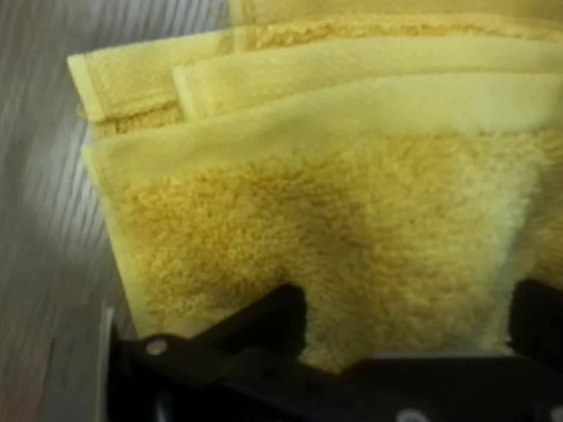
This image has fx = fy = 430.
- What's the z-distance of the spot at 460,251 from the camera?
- Close to 0.129 m.
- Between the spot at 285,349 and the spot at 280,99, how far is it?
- My estimate is 0.074 m.
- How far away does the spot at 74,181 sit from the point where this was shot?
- 0.138 m or so.
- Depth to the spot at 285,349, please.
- Roughly 0.129 m.
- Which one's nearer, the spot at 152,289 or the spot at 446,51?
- the spot at 446,51
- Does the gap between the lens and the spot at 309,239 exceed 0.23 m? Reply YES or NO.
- NO
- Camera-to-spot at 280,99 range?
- Roughly 0.125 m from the viewpoint.
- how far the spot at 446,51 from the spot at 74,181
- Somewhere around 0.117 m.
